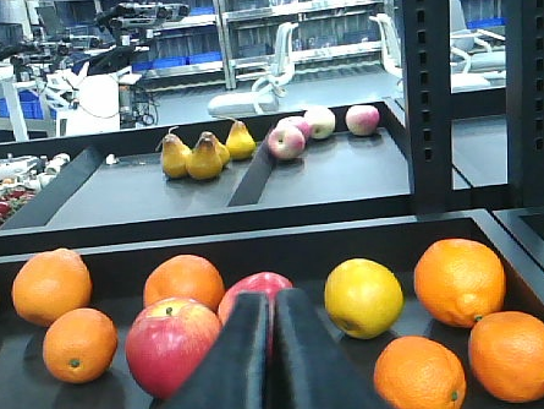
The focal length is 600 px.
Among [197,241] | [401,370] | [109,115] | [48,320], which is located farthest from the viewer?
[109,115]

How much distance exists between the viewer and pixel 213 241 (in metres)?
0.789

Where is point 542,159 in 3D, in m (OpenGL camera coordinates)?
(0.342, 0.057, -0.769)

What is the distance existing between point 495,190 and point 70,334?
58.2 centimetres

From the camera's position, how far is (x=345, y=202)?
874 millimetres

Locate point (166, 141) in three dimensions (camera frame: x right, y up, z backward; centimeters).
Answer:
(-23.0, 13.9, -132.8)

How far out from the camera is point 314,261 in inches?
31.24

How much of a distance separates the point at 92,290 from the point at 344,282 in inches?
14.33

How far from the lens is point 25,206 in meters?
1.114

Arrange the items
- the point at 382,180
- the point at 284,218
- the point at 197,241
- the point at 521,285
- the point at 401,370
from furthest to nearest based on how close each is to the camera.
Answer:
the point at 382,180 → the point at 284,218 → the point at 197,241 → the point at 521,285 → the point at 401,370

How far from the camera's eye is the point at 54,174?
143.5cm

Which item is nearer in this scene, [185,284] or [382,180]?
[185,284]

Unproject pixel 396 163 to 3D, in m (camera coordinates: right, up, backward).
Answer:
(0.257, 0.084, -1.238)

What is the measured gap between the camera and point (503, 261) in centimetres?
65.0

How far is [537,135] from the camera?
0.762 m

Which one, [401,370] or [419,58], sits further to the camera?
[419,58]

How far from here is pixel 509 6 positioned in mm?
737

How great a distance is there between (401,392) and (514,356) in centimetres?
9.9

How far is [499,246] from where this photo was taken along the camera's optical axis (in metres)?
0.674

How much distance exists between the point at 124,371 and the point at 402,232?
0.374 meters

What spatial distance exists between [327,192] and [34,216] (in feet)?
1.804

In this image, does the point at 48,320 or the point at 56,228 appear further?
the point at 56,228

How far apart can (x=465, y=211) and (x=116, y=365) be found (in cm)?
46.3
